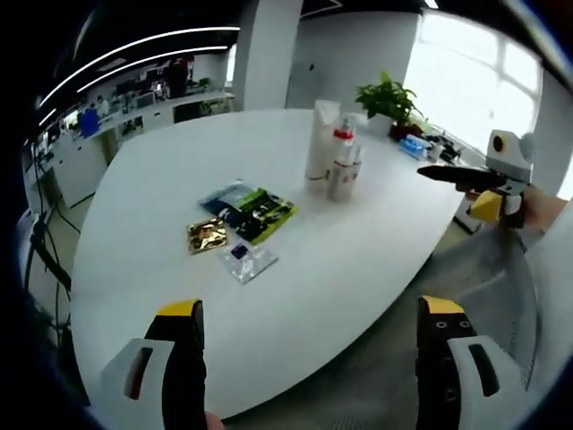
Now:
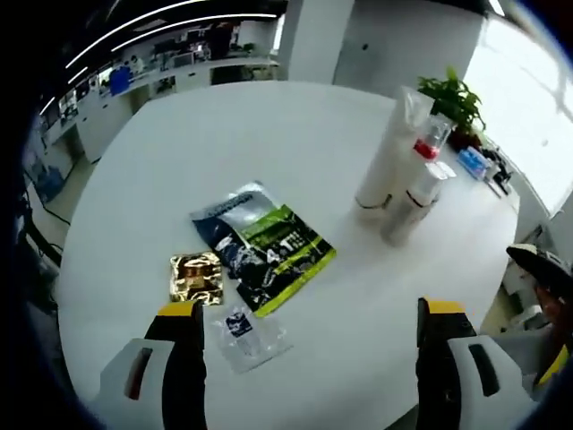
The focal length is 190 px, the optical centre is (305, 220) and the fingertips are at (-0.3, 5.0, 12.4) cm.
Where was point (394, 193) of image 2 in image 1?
[329, 167]
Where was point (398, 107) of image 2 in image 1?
[316, 113]
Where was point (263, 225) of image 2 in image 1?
[247, 200]
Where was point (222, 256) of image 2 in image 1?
[224, 219]
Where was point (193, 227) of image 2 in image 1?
[201, 207]
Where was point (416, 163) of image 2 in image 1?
[337, 143]
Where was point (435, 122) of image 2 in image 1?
[346, 115]
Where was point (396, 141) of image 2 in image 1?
[319, 134]
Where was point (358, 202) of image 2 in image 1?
[307, 177]
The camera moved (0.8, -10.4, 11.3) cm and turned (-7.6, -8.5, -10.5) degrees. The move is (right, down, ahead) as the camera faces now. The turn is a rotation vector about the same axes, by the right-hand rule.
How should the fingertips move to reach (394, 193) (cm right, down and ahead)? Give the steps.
Match in image 1: (329, 167)
Lens distortion: small
Without the rotation = (329, 167) rotated by (7.6, 8.5, 10.5) degrees = (373, 145)
Parallax in y = 145 − 193 = -48 px
Pixels from centre = 145 − 220 = -75 px
Depth = (focal length × move down − pixels from centre × move ahead) ÷ parallax = (190 × (-10.4) − (-75) × 11.3) ÷ (-48) = (-1976 − (-847.5)) ÷ (-48) = -1128.5 ÷ (-48) = 23.5 cm
Right of the camera ≈ 12.0 cm
Down from the camera ≈ -3.8 cm
From the fingertips = (right, down, depth) − fingertips = (12.0, -3.8, 23.5) − (-0.3, 5.0, 12.4) = (12.3, -8.8, 11.1) cm
Between the fingers? no
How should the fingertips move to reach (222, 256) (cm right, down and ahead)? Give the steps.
Match in image 1: (224, 219)
Lens distortion: too large to triangulate
Depth by eye ≈ 19.3 cm
Right of the camera ≈ -9.2 cm
Down from the camera ≈ 3.9 cm
From the fingertips = (right, down, depth) − fingertips = (-9.2, 3.9, 19.3) − (-0.3, 5.0, 12.4) = (-8.9, -1.1, 6.9) cm
Between the fingers? no
